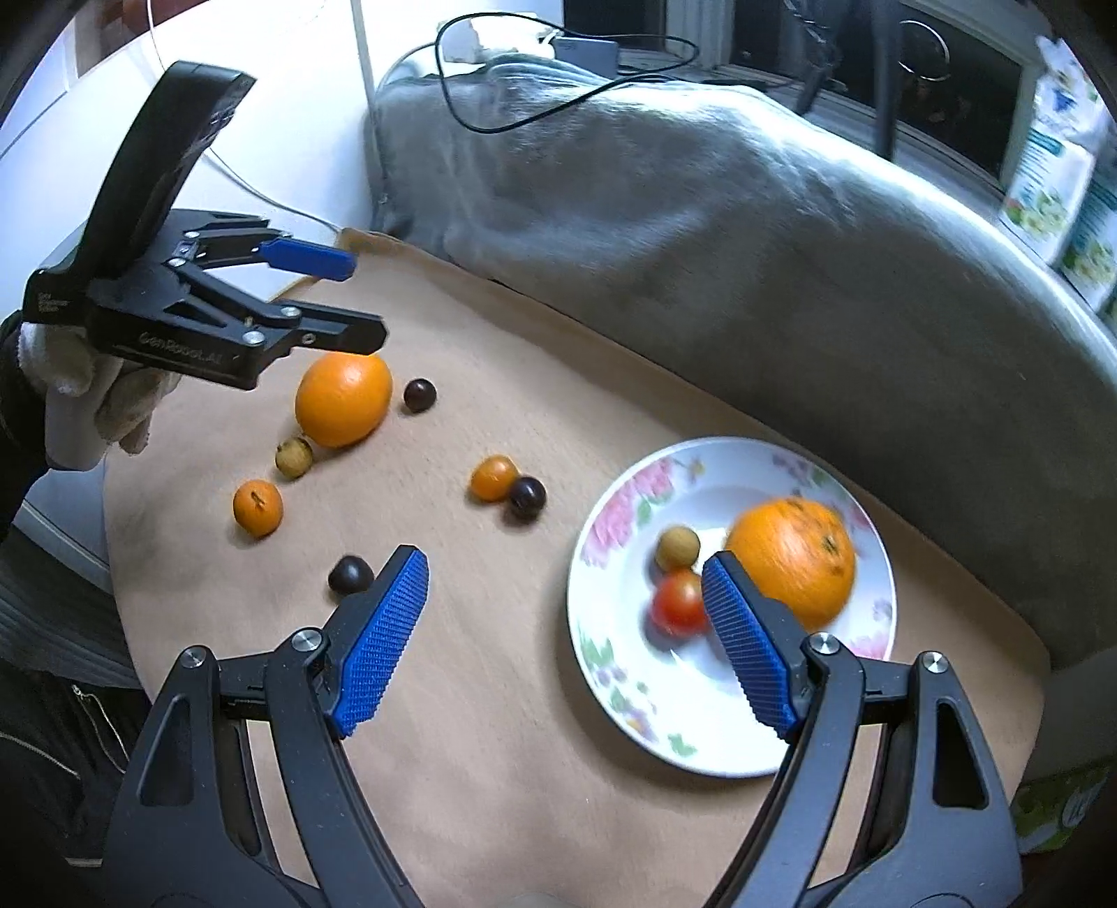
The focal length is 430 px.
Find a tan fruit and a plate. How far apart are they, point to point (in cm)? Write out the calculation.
Tan fruit: pixel (677, 547), depth ≈ 20.3 cm
Plate: pixel (628, 698), depth ≈ 16.1 cm
Offset across the image ≈ 6.5 cm
Depth offset = 20.3 − 16.1 = 4.2 cm
Straight-line distance = √(offset across the image² + depth offset²) = √(6.5² + 4.2²) = 7.7 cm
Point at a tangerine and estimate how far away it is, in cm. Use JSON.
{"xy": [257, 508], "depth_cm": 22.2}
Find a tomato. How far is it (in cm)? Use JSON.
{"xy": [677, 600], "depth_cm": 18.6}
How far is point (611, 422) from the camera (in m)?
0.28
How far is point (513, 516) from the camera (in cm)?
24.7
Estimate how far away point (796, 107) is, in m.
0.21
